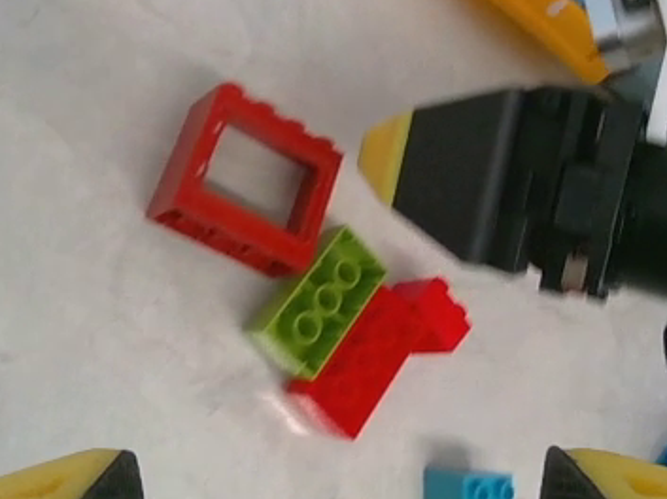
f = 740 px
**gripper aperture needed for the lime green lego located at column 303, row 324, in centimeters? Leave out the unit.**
3.1

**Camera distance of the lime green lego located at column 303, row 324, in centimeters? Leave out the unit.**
32.0

